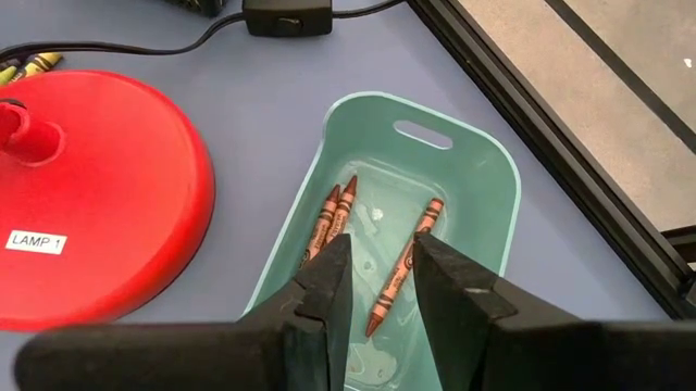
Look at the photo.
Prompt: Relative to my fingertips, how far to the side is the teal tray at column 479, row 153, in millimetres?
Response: right by 58

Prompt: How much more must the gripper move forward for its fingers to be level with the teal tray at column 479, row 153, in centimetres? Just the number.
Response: 8.8

